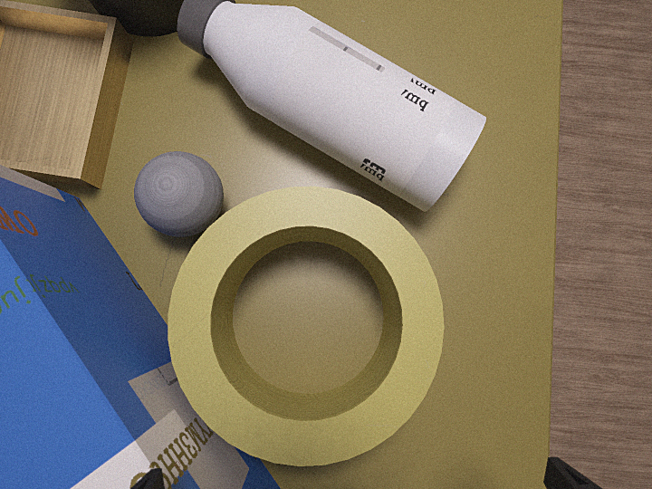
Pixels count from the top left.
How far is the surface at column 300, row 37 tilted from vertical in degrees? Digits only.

81

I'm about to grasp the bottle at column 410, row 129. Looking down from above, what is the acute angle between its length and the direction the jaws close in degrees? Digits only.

32

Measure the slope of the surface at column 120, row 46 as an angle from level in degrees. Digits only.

90

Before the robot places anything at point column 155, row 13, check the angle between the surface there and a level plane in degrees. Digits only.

89

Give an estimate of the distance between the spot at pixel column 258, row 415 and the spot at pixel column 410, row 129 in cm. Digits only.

12.9

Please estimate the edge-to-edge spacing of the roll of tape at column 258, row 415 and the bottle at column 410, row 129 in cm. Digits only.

1.6

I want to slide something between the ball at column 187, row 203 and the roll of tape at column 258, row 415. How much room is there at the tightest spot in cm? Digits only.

0.9

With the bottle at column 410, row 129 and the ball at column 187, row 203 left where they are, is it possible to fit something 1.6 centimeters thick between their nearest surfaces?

Yes.

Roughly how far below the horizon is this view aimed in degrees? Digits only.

83

